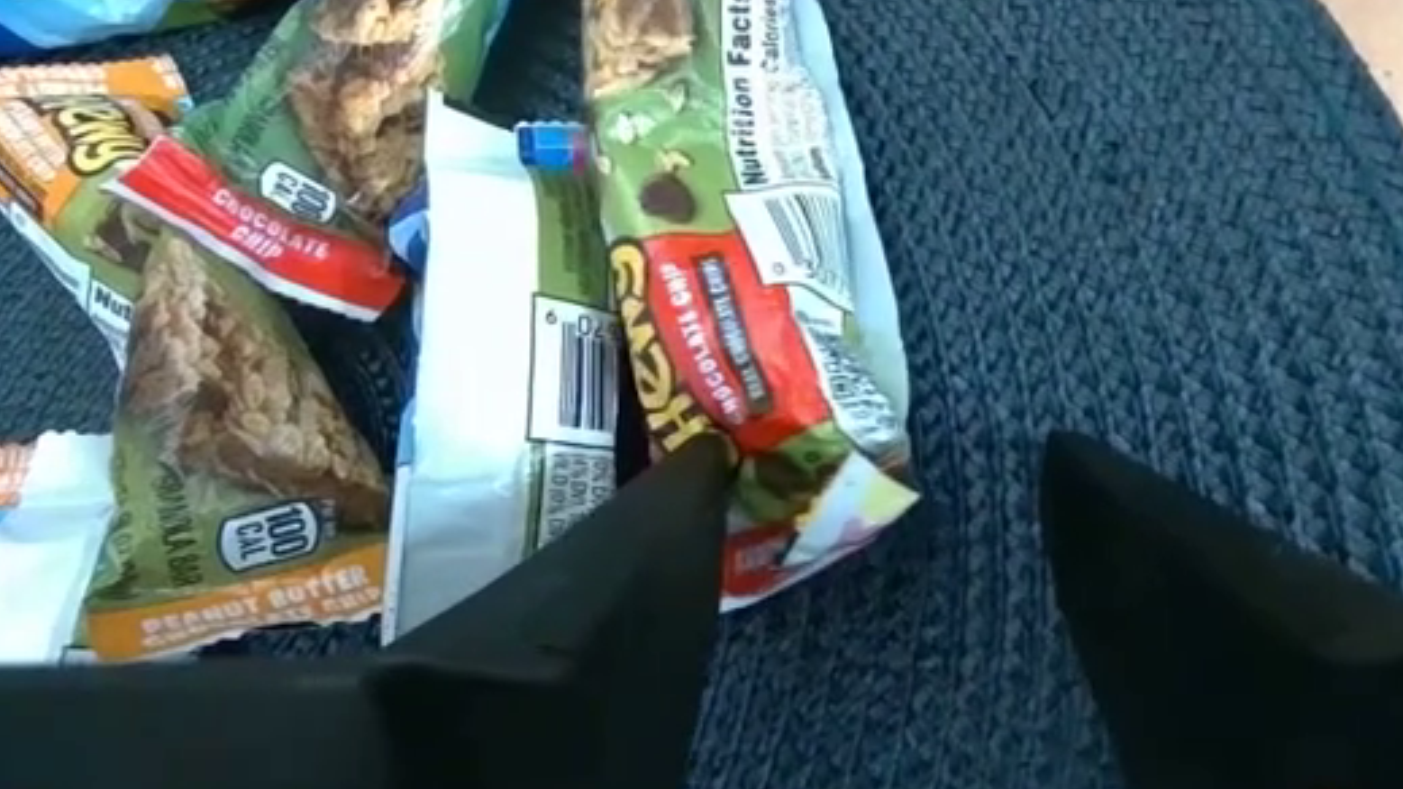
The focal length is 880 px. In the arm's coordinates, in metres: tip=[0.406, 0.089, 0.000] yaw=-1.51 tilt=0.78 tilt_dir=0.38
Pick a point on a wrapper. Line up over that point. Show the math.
Wrapper: at (750, 279)
Spot straight below the gripper: (881, 468)
Offset right in the picture ≈ -0.012 m
Offset up in the picture ≈ 0.021 m
Picture right, in the arm's axes = (cos(yaw), sin(yaw)) = (cos(-1.51), sin(-1.51)) = (0.061, -0.998)
Picture up, in the arm's axes = (-sin(yaw), cos(yaw)) = (0.998, 0.061)
Move = offset right * picture right + offset up * picture up = -0.012 * (0.061, -0.998) + 0.021 * (0.998, 0.061) = (0.020, 0.013) m
New position = tip + move = (0.406, 0.089) + (0.020, 0.013) = (0.426, 0.102) m
Length of the move = sqrt(0.020^2 + 0.013^2) = 0.024 m
Lined up before moving (within 0.02 m)? 0.024 >= 0.02, so no
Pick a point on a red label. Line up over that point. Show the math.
Red label: at (323, 266)
Spot straight below the gripper: (881, 468)
Offset right in the picture ≈ -0.086 m
Offset up in the picture ≈ 0.035 m
Picture right, in the arm's axes = (cos(yaw), sin(yaw)) = (cos(-1.51), sin(-1.51)) = (0.061, -0.998)
Picture up, in the arm's axes = (-sin(yaw), cos(yaw)) = (0.998, 0.061)
Move = offset right * picture right + offset up * picture up = -0.086 * (0.061, -0.998) + 0.035 * (0.998, 0.061) = (0.030, 0.088) m
New position = tip + move = (0.406, 0.089) + (0.030, 0.088) = (0.436, 0.177) m
Length of the move = sqrt(0.030^2 + 0.088^2) = 0.093 m
Lined up before moving (within 0.02 m)? 0.093 >= 0.02, so no
